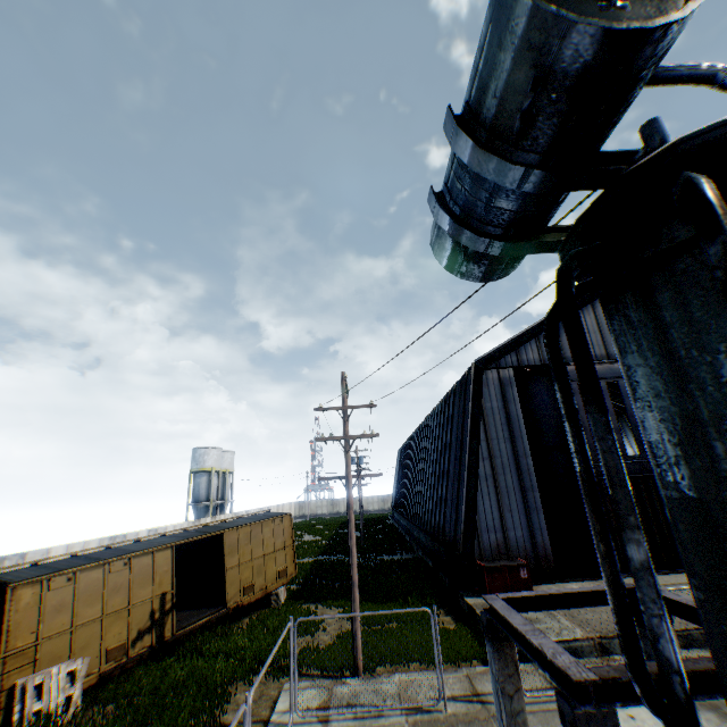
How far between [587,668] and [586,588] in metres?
2.51

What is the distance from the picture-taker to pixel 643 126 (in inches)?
106

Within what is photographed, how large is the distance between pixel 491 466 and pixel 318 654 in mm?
11278

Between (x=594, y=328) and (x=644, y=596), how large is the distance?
23458 mm

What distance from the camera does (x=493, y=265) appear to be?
2758 mm

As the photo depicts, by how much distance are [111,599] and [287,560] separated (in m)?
9.43

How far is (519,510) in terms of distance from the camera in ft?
59.2

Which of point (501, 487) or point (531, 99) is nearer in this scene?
point (531, 99)

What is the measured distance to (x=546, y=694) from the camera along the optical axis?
891 cm

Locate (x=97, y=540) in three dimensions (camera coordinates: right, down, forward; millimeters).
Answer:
(-15160, 10053, 20688)

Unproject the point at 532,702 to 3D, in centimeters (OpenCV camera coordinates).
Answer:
(413, 829, 889)

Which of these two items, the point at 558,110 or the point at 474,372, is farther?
the point at 474,372

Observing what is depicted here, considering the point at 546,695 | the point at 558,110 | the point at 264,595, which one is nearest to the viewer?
the point at 558,110

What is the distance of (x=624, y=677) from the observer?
9.56 feet

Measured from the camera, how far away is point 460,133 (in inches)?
75.2

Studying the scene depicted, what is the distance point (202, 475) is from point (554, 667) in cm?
5589

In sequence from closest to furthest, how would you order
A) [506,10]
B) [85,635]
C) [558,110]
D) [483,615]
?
1. [506,10]
2. [558,110]
3. [483,615]
4. [85,635]

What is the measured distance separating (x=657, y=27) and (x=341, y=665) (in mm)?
14970

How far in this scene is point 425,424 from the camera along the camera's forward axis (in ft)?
118

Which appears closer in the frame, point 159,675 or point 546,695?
point 546,695

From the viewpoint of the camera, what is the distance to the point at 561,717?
9.99ft

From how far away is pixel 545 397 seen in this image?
20406mm

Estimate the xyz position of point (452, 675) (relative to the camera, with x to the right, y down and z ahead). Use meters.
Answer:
(2.55, 8.93, 10.41)
